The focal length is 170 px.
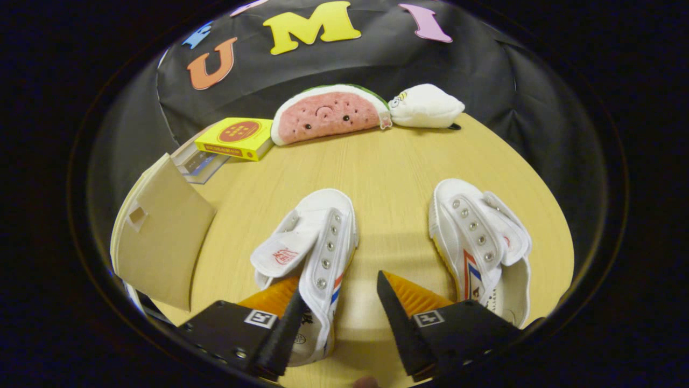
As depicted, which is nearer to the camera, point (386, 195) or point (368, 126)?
point (386, 195)

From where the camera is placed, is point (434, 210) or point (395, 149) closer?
point (434, 210)

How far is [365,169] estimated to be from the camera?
0.282 m

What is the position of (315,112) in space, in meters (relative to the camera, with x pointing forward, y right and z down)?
(0.336, -0.076, -0.214)

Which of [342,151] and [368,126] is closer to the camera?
[342,151]

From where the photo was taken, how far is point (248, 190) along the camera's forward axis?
0.969ft

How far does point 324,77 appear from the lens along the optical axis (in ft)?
1.575

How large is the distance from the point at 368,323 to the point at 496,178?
31.4 centimetres

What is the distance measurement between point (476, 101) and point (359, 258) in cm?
86.7

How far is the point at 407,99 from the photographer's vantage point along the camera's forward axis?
0.331 metres

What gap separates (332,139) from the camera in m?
0.375

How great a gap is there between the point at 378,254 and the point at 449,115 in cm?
38.0

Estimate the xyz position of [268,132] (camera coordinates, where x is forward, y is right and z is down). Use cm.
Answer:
(40.2, -22.0, -20.0)

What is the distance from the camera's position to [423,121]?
345mm

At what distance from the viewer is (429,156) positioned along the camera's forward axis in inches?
11.19

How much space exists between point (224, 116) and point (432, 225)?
2.930 feet

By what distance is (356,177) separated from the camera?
0.272 meters
